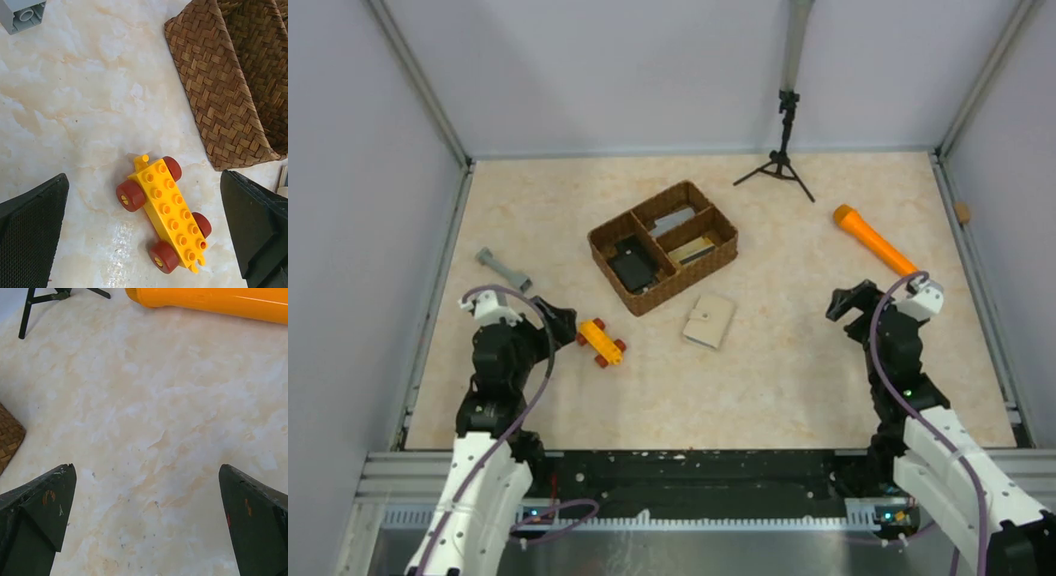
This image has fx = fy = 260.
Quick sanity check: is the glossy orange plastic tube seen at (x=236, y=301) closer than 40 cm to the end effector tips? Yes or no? yes
